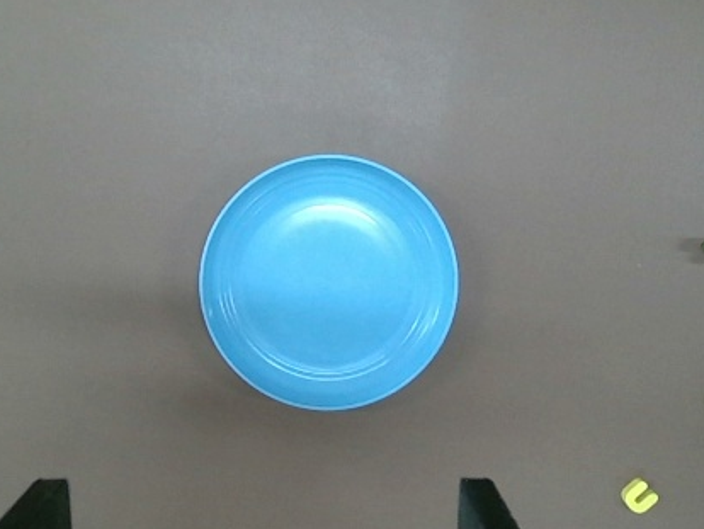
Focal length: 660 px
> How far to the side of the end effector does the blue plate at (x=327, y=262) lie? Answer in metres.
0.025 m right or so.
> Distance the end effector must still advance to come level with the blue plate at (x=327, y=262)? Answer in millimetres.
357 mm forward.
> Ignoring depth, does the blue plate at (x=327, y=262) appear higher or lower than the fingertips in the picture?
The blue plate at (x=327, y=262) is higher in the picture.
